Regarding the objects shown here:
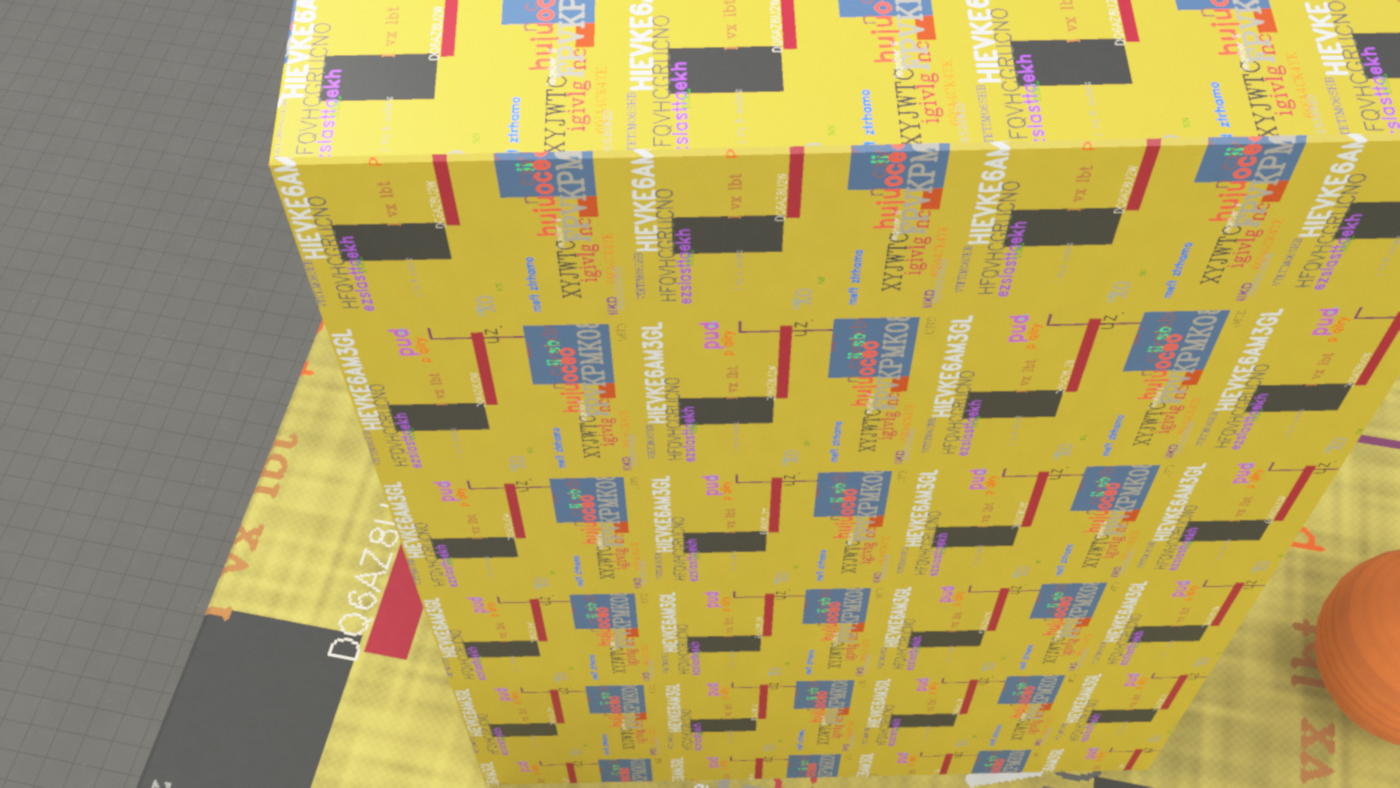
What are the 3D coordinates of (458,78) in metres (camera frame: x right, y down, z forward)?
(-0.037, -0.049, 0.258)

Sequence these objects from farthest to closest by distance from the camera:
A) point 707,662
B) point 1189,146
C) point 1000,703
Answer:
point 1000,703 → point 707,662 → point 1189,146

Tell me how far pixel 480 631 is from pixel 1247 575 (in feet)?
0.581

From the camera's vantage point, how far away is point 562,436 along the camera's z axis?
0.319 m

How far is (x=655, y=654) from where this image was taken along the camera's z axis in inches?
16.04

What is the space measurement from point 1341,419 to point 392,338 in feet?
0.589

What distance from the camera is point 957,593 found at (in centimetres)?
38.2

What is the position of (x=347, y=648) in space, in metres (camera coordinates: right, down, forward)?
(-0.108, 0.078, 0.509)

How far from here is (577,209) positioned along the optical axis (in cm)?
26.1

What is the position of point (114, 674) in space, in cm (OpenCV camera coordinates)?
(-41.0, 19.6, 116.7)

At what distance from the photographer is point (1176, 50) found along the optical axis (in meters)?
0.260

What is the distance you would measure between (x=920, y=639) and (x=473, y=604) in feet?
0.354

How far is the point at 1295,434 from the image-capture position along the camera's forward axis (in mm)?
324

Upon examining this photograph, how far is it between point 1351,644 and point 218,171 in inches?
45.02

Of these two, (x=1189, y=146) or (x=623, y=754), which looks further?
(x=623, y=754)

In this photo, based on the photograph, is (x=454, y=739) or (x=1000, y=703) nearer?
(x=1000, y=703)

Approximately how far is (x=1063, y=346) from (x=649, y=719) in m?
0.192

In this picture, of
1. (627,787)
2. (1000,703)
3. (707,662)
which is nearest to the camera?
(707,662)

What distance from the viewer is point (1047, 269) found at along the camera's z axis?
0.277 meters

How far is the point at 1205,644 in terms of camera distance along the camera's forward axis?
1.343 ft

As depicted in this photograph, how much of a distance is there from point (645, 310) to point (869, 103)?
0.055 m

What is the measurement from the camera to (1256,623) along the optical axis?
51.1cm

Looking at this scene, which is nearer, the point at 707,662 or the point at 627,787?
the point at 707,662
